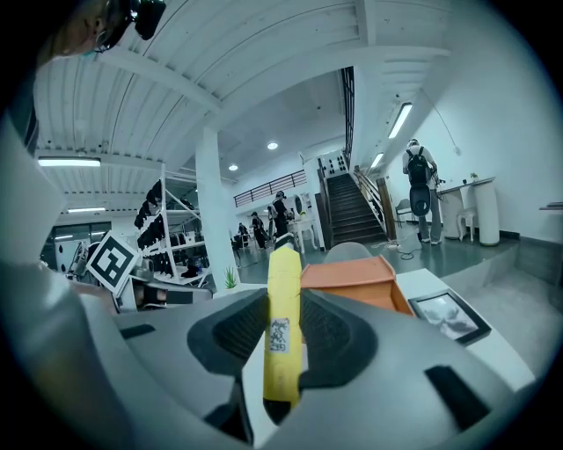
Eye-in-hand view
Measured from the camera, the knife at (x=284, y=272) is 0.11 m away.
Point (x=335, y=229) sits 3.41 m from the camera.
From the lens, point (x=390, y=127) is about 2.20 m away.
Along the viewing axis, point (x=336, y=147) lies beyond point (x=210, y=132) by 4.07 m.
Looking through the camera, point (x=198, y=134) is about 1.57 m away.
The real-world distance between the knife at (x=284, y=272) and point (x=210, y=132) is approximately 2.37 m.
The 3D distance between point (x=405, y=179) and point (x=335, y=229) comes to 2.41 m.
